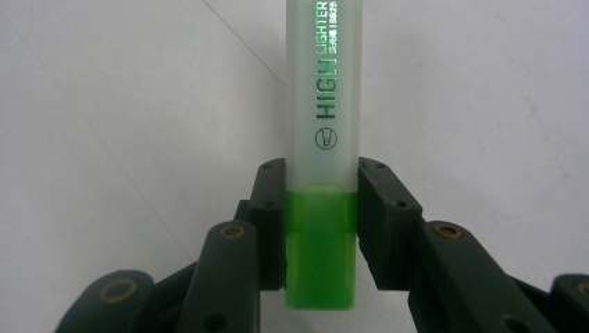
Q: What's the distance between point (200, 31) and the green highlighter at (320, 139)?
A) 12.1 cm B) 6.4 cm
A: A
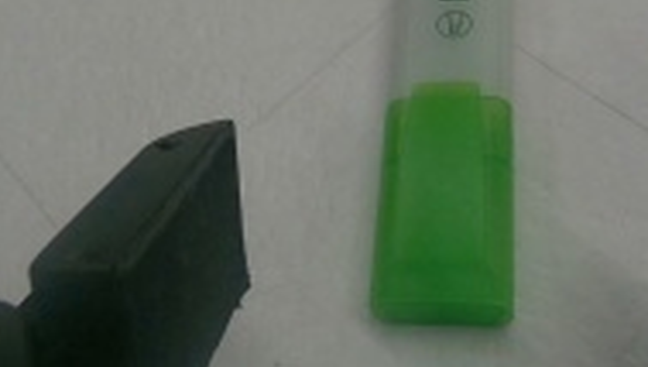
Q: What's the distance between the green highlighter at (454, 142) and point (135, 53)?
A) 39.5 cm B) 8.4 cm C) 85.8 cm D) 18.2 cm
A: B
